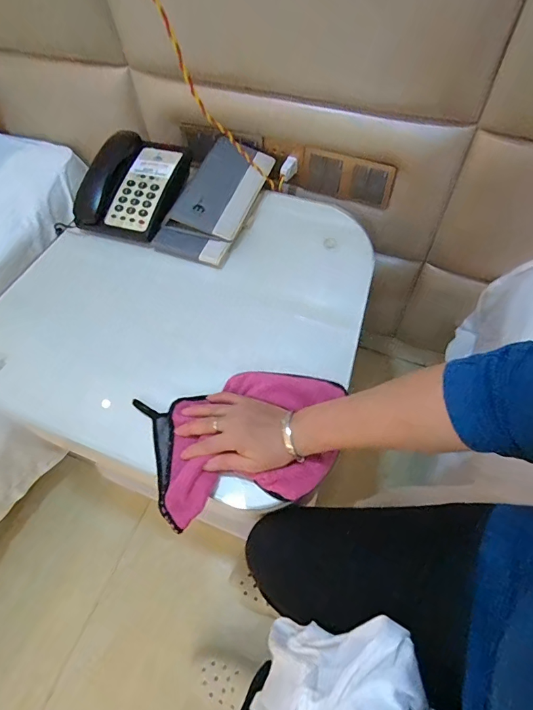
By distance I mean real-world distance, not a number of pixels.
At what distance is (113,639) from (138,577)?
13.4 cm

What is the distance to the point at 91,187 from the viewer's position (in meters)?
0.76

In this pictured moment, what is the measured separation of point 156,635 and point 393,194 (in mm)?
1085

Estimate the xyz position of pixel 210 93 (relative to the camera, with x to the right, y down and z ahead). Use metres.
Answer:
(-0.100, -0.471, 0.755)

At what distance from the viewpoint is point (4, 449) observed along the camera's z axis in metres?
0.89

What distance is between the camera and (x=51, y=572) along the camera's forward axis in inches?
40.26

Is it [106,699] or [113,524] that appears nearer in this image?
[106,699]

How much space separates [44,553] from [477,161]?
124.6 cm

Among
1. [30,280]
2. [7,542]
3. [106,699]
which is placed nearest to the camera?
[30,280]

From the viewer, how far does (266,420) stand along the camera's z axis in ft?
1.70

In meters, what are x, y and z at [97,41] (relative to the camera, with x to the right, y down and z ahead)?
(-0.310, -0.575, 0.771)

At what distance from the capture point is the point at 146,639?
3.154ft

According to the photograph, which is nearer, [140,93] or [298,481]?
[298,481]

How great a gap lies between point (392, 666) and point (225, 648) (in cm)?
69.5

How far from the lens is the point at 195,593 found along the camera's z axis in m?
0.99

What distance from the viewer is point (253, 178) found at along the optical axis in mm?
727

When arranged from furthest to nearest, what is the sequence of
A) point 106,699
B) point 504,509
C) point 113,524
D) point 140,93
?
point 113,524 → point 106,699 → point 140,93 → point 504,509

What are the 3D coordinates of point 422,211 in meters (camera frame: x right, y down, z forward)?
(0.301, -0.276, 0.809)

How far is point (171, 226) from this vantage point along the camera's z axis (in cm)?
72.4

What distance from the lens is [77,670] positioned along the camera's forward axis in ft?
3.01

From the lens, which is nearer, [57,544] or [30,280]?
[30,280]

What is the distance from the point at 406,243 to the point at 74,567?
1.10m

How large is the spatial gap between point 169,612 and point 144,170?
3.157 feet
